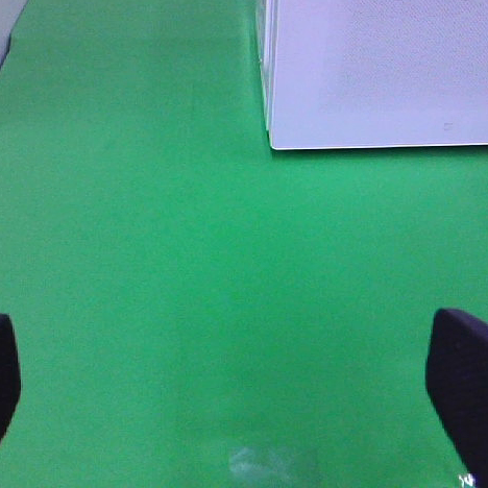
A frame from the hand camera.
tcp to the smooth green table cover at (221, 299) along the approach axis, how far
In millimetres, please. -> 279 millimetres.
